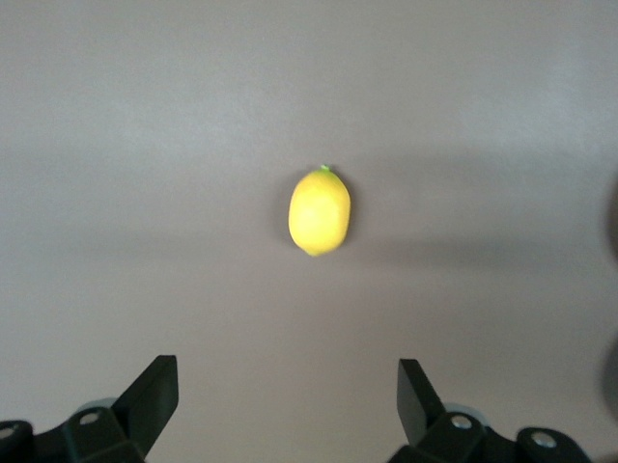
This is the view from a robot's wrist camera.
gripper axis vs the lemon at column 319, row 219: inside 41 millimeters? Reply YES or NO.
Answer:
NO
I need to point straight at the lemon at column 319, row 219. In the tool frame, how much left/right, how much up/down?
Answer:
right: 17 millimeters, up: 60 millimeters
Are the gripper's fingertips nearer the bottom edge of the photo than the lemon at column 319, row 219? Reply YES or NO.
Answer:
YES
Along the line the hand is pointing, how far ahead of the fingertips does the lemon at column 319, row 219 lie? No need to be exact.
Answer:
204 millimeters
